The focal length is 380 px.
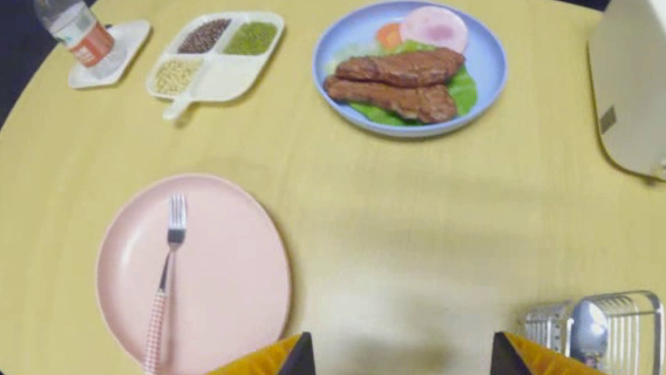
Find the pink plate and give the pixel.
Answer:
[236,273]

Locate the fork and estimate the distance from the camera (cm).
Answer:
[167, 279], 32.4 cm

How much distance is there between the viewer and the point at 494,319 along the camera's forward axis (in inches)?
10.82

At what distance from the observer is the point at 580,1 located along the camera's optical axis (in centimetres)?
50.7

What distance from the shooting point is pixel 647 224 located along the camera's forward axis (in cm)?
27.6

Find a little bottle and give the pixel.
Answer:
[69, 19]

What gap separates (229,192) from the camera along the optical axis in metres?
0.34

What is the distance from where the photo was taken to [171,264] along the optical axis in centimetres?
33.3

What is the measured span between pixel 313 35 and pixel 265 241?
0.995 ft

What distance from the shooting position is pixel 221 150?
38.9cm

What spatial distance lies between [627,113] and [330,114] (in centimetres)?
29.9

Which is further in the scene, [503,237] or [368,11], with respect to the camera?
[368,11]

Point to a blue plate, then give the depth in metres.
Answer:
[486,59], 0.375 metres

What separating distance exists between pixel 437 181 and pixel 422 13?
0.24 meters

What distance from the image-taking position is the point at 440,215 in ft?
1.07

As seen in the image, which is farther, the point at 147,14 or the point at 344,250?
the point at 147,14

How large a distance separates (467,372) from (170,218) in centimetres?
31.2

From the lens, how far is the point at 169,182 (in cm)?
34.5

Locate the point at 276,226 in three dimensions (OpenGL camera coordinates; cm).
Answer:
(-5.2, -4.0, -33.9)

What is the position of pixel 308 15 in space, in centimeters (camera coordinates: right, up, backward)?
(-4.4, 26.7, -46.9)

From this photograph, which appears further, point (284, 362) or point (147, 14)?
point (147, 14)

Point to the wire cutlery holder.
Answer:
[634, 332]
